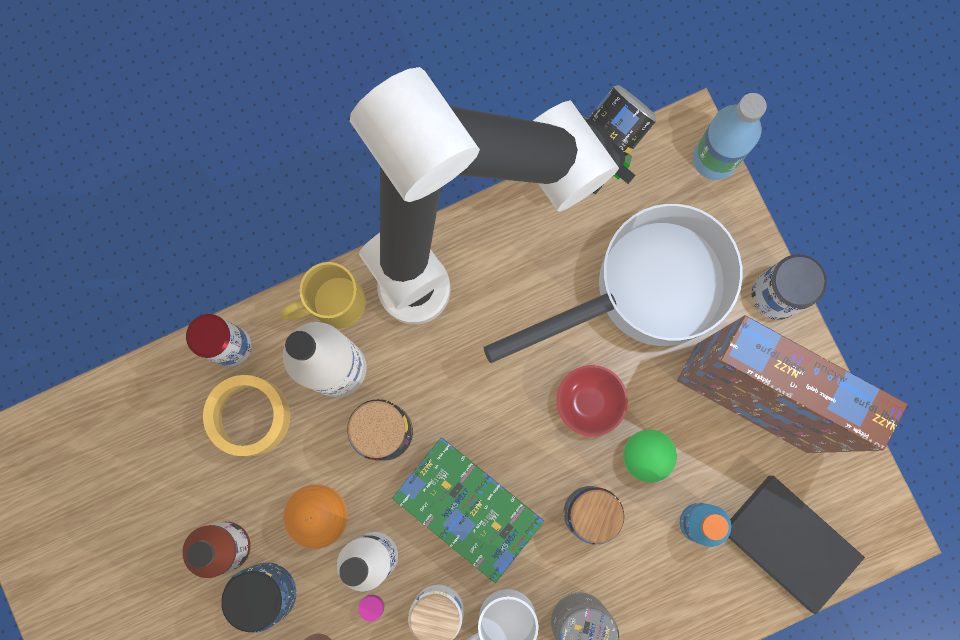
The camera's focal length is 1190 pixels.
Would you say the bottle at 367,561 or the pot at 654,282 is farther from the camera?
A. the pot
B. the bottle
A.
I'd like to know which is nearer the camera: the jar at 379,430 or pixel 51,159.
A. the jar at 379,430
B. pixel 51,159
A.
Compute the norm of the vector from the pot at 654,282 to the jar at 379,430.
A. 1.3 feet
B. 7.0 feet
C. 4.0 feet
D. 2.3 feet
A.
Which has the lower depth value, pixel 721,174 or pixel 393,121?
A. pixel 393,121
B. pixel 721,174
A.
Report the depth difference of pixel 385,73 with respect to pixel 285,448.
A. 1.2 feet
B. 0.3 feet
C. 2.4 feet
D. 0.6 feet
C.
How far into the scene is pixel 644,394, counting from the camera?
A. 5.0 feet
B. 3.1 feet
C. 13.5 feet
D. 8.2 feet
A.
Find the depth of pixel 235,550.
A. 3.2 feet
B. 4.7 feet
B.
